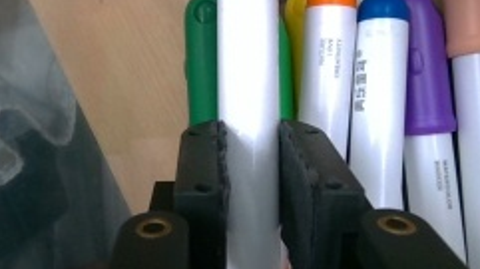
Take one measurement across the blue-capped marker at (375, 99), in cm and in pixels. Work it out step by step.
Actual size ≈ 1.4 cm
Edge pixels: (353, 99), (402, 101)
Size in pixels = √((402 − 353)² + (101 − 99)²) = 49 px
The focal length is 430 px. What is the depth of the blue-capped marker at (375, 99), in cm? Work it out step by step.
Depth = focal length × actual size ÷ size in pixels = 430 × 1.4 ÷ 49 = 12.3 cm
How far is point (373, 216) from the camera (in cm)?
7.1
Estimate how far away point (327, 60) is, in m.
0.134
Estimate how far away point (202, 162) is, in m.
0.082
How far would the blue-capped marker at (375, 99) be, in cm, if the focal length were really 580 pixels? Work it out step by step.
Depth = focal length × actual size ÷ size in pixels = 580 × 1.4 ÷ 49 = 16.6 cm
